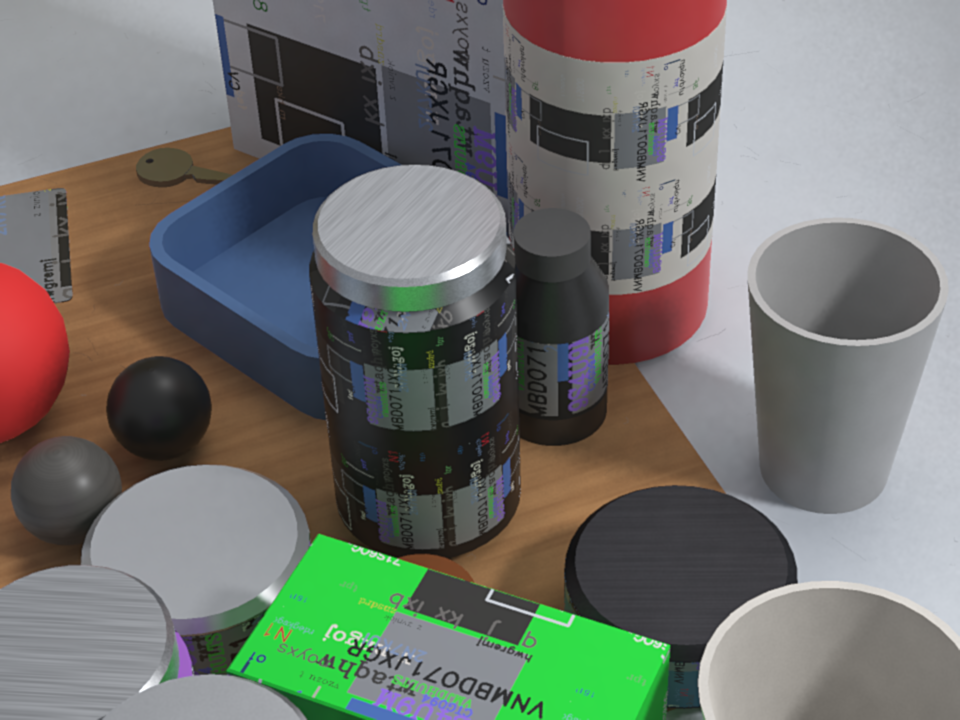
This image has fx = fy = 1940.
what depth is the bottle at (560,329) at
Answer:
75.7 cm
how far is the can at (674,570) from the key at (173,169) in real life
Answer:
36.7 cm
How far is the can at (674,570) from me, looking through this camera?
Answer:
70.2 cm
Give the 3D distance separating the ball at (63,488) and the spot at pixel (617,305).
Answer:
24.0 cm
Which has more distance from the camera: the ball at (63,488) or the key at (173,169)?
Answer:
the key
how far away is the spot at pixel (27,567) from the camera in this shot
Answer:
76.0 cm
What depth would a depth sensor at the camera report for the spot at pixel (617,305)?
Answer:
81.2 cm
